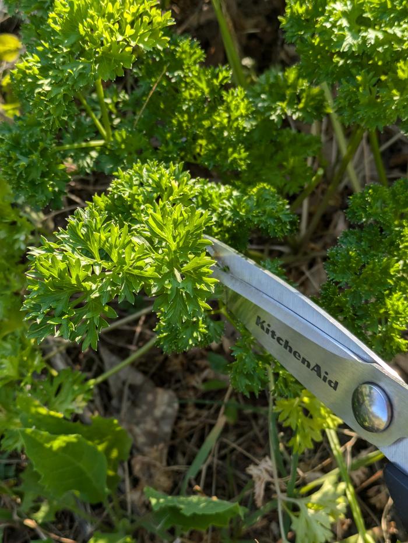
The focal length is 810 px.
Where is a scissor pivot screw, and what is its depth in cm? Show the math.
Location: (372, 407)
Endpoints: (362, 383), (380, 431)
Size in the image = sqrt((380 - 362)^2 + (431 - 383)^2) = 51 px
Physical size ≈ 1.3 cm
Depth = focal length * physical size / size in the image = 810 * 1.3 / 51 = 20.6 cm
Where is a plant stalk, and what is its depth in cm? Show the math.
Location: (333, 185)
Endpoints: (302, 246), (361, 128)
Size in the image = sqrt((361 - 302)^2 + (246 - 128)^2) = 132 px
Physical size ≈ 4.7 cm
Depth = focal length * physical size / size in the image = 810 * 4.7 / 132 = 28.8 cm
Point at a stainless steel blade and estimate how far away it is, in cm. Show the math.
Location: (289, 299)
Endpoints: (207, 236), (397, 376)
Size in the image = sqrt((397 - 207)^2 + (376 - 236)^2) = 236 px
Physical size ≈ 6.6 cm
Depth = focal length * physical size / size in the image = 810 * 6.6 / 236 = 22.7 cm
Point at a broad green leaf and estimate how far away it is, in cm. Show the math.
Location: (91, 433)
Endpoints: (17, 402), (128, 454)
Size in the image = sqrt((128 - 17)^2 + (454 - 402)^2) = 123 px
Physical size ≈ 4.4 cm
Depth = focal length * physical size / size in the image = 810 * 4.4 / 123 = 29.0 cm
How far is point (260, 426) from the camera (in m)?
0.313
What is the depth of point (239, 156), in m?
0.263
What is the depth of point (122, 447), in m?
0.296
